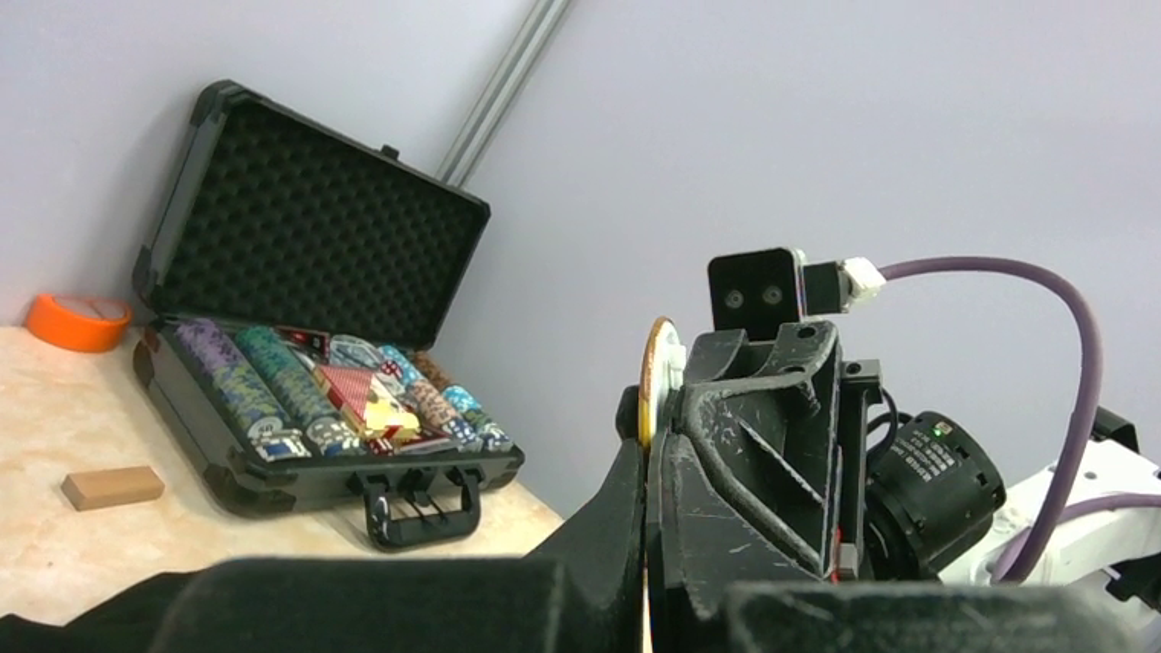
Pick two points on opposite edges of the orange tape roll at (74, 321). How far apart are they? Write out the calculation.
Physical size ≈ 4.6 cm
Opposite edges: (76, 351), (80, 298)
Apparent size = sqrt((80 - 76)^2 + (351 - 298)^2) = 53 px
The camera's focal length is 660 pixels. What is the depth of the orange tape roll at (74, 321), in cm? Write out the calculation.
Depth = focal length * physical size / apparent size = 660 * 4.6 / 53 = 57.3 cm
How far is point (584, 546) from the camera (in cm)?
8.6
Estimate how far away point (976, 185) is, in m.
0.717
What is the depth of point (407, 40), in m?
0.706
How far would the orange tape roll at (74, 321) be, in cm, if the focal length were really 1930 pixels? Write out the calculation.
Depth = focal length * physical size / apparent size = 1930 * 4.6 / 53 = 167.5 cm
